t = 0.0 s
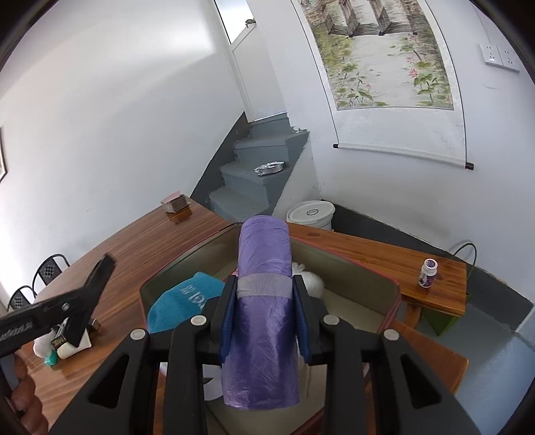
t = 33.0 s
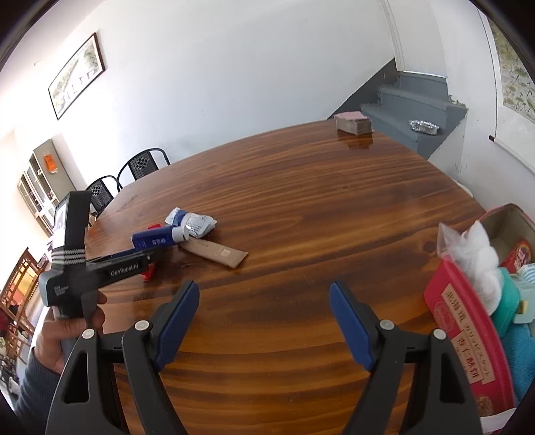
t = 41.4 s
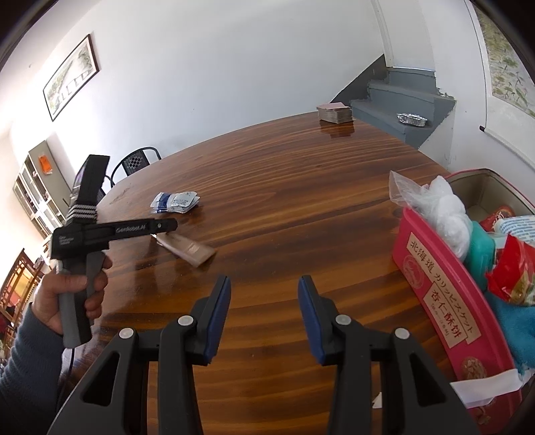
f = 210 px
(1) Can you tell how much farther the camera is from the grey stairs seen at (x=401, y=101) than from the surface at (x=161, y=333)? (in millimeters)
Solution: 924 mm.
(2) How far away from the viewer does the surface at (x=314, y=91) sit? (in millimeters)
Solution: 1490 mm.
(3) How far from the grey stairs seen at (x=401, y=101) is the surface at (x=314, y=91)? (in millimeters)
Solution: 784 mm.
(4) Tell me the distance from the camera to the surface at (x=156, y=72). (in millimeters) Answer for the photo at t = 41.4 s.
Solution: 1304 mm.
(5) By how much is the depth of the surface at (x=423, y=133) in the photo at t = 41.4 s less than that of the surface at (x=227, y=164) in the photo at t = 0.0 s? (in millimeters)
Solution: 1162 mm.
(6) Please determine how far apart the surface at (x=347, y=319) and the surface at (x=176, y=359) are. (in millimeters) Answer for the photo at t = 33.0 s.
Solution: 169 mm.
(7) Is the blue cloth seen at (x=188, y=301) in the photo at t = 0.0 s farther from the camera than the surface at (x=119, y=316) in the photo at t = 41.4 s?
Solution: No.
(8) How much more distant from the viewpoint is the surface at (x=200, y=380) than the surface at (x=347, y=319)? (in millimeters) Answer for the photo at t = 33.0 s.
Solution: 55 mm.
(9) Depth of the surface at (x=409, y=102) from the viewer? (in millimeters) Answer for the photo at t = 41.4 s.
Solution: 909 mm.
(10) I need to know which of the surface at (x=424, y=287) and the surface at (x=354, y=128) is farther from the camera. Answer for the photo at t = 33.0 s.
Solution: The surface at (x=354, y=128).
